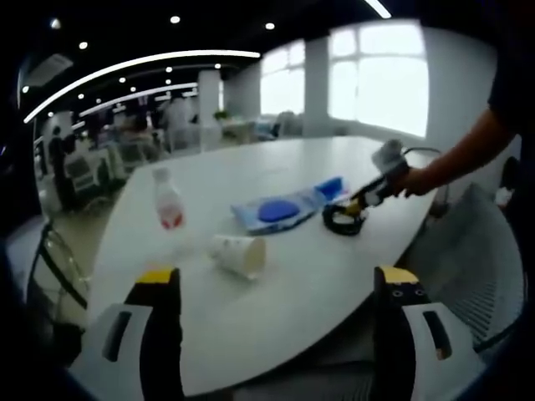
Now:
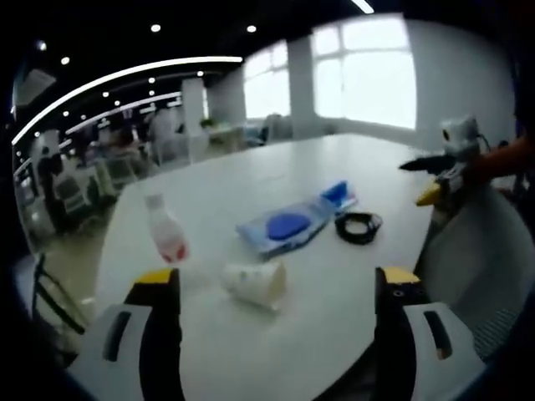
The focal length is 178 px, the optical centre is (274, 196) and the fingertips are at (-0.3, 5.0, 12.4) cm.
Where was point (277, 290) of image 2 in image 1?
[254, 261]
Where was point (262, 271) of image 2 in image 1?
[243, 241]
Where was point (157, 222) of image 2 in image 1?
[162, 194]
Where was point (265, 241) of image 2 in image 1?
[254, 221]
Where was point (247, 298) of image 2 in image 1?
[228, 266]
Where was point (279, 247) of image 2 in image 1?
[266, 227]
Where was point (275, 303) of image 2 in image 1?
[252, 274]
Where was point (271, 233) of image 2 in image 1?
[261, 215]
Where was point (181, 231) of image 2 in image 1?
[181, 203]
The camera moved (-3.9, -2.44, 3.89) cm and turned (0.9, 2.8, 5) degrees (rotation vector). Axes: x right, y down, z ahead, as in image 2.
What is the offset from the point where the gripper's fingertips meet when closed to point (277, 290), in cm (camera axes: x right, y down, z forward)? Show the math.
Same point in image 1: (254, 261)
Lens distortion: small
Without the rotation = (254, 261) rotated by (-0.9, -2.8, -5) degrees = (251, 266)
Disparity in x = 251 - 277 = -26 px
Pixels from centre = 251 - 274 = -23 px
Depth = (focal length · move right - pixels from centre · move ahead) / disparity = (178 · (-3.9) - (-23) · 3.89) / (-26) = (-694.2 - (-89.47)) / (-26) = -604.73 / (-26) = 23.3 cm
Right of the camera ≈ 0.3 cm
Down from the camera ≈ 13.7 cm
From the fingertips = (right, down, depth) - fingertips = (0.3, 13.7, 23.3) - (-0.3, 5.0, 12.4) = (0.6, 8.7, 10.9) cm
Between the fingers? no
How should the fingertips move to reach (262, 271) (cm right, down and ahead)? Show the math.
Same point in image 1: (243, 241)
Lens distortion: too large to triangulate
Depth ≈ 22.5 cm
Right of the camera ≈ -1.6 cm
Down from the camera ≈ 10.2 cm
From the fingertips = (right, down, depth) - fingertips = (-1.6, 10.2, 22.5) - (-0.3, 5.0, 12.4) = (-1.3, 5.2, 10.1) cm
Between the fingers? no
